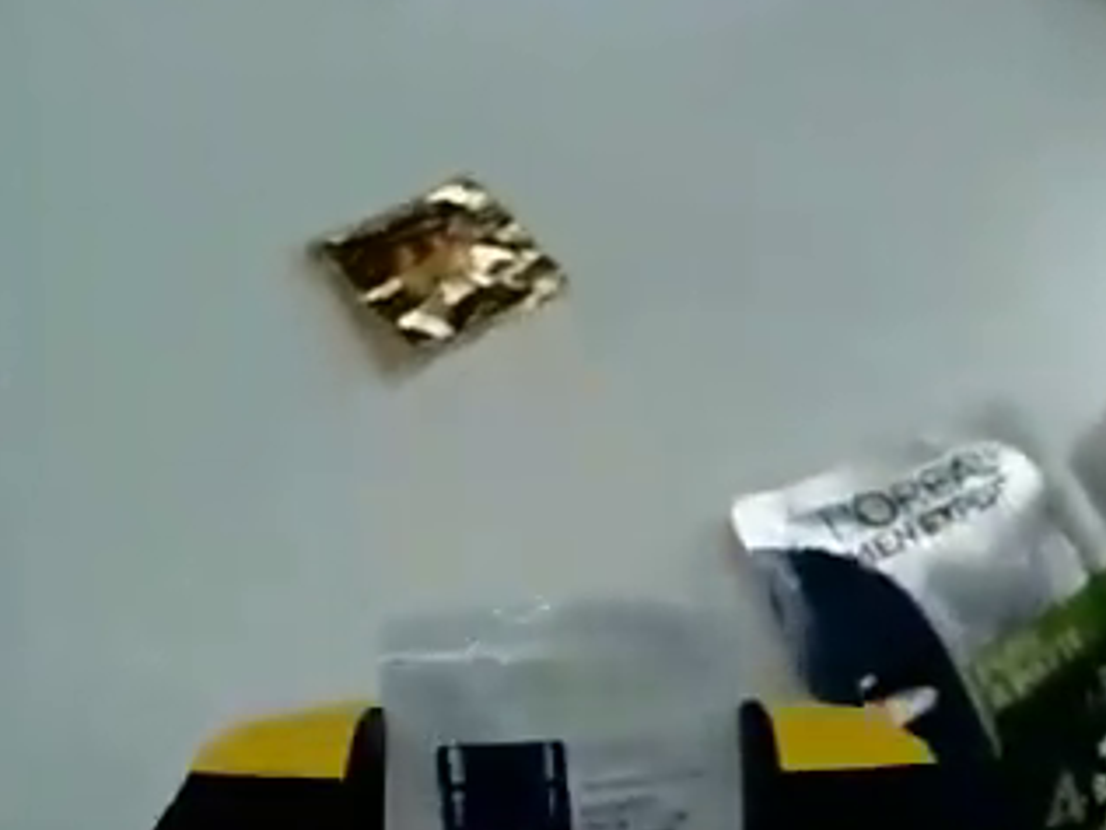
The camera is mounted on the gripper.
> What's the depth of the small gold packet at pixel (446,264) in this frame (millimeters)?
234 millimeters
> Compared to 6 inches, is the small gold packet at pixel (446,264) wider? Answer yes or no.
No
